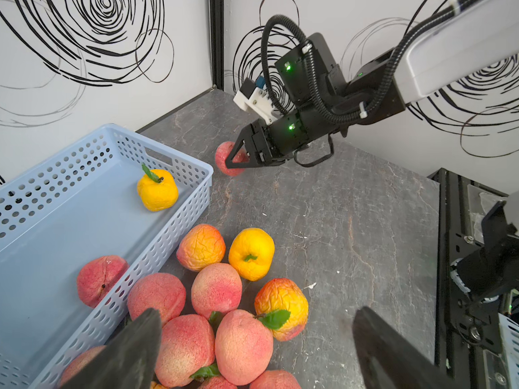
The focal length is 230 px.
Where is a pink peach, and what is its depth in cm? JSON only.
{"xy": [158, 291], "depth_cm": 28.1}
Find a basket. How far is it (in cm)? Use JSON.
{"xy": [14, 323], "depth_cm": 29.7}
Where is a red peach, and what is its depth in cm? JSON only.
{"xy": [99, 274], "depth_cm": 29.6}
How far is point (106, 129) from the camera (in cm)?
45.0
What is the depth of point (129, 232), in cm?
39.6
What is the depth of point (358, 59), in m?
0.565
